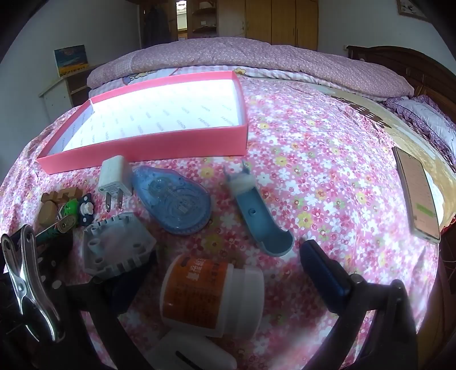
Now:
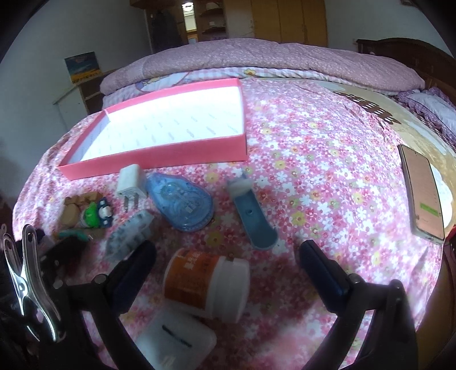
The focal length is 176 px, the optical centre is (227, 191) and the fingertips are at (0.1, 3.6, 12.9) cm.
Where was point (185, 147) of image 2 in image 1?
[177, 138]
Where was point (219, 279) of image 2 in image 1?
[231, 291]
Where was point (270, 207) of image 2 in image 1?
[274, 207]
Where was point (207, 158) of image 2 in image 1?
[201, 151]
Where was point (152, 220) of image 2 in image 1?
[138, 220]
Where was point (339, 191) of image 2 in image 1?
[344, 191]
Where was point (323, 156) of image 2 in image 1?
[324, 154]
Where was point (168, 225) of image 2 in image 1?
[157, 227]
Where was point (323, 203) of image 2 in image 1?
[329, 203]
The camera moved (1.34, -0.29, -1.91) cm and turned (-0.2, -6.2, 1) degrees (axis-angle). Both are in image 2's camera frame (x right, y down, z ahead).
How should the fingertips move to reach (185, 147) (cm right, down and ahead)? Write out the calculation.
In image 1: (177, 138)
Lens distortion: small
With the camera's turn undone = (177, 138) rotated by (0.2, 6.2, -1) degrees = (196, 139)
Parallax in x = 196 - 185 = 11 px
Pixels from centre = 196 - 227 = -31 px
Depth = (focal length × move right - pixels from centre × move ahead) / parallax = (176 × 1.34 - (-31) × (-1.91)) / 11 = (235.84 - 59.21) / 11 = 176.63 / 11 = 16.1 cm
Right of the camera ≈ -4.1 cm
Down from the camera ≈ -4.2 cm
From the fingertips = (right, down, depth) - fingertips = (-4.1, -4.2, 16.1) - (0.1, 3.6, 12.9) = (-4.2, -7.8, 3.2) cm
Between the fingers? no
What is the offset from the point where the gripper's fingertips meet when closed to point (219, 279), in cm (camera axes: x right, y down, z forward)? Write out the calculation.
In image 1: (231, 291)
Lens distortion: significant, but it mostly cancels in the depth
With the camera's turn undone = (231, 291) rotated by (0.2, 6.2, -1) degrees = (252, 291)
Parallax in x = 252 - 219 = 33 px
Pixels from centre = 252 - 227 = 25 px
Depth = (focal length × move right - pixels from centre × move ahead) / parallax = (176 × 1.34 - 25 × (-1.91)) / 33 = (235.84 - (-47.75)) / 33 = 283.59 / 33 = 8.6 cm
Right of the camera ≈ -0.5 cm
Down from the camera ≈ 4.8 cm
From the fingertips = (right, down, depth) - fingertips = (-0.5, 4.8, 8.6) - (0.1, 3.6, 12.9) = (-0.6, 1.2, -4.3) cm
Between the fingers? maybe
